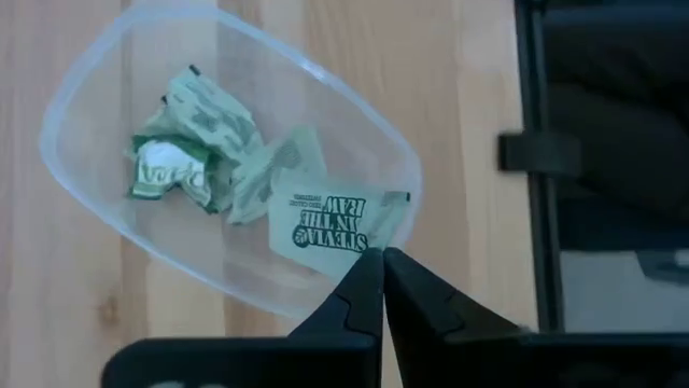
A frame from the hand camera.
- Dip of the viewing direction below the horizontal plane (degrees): 78
